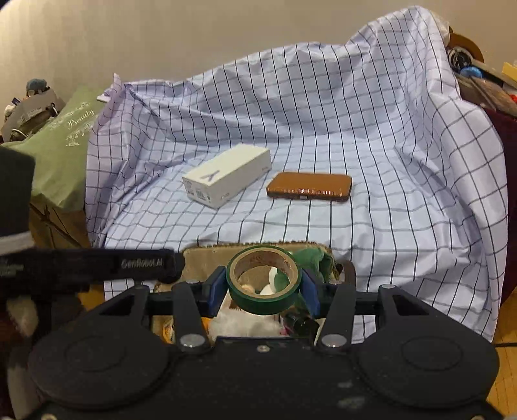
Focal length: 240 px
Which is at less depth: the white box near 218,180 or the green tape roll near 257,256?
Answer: The green tape roll.
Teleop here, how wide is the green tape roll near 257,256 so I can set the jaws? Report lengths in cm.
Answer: Approximately 4.1 cm.
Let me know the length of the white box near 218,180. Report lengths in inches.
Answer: Approximately 7.9 in.
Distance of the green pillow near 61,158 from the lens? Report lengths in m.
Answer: Approximately 0.411 m.
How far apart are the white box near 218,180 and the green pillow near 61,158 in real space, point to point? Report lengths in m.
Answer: Approximately 0.404 m.
